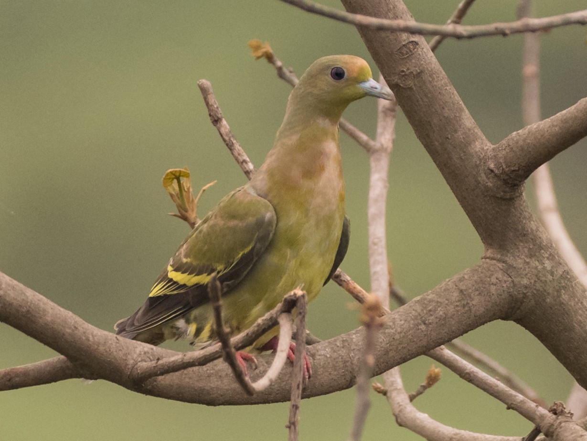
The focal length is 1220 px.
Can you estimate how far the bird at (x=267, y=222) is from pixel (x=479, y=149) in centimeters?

14.3 centimeters

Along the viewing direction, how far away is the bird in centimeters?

74.9 centimeters

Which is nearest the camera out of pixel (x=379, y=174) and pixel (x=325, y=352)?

Pixel (x=325, y=352)

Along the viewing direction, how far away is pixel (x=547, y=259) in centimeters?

69.8 centimeters

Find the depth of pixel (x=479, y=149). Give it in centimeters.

68.3 centimeters

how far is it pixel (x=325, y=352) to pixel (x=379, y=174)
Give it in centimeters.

21.9 centimeters

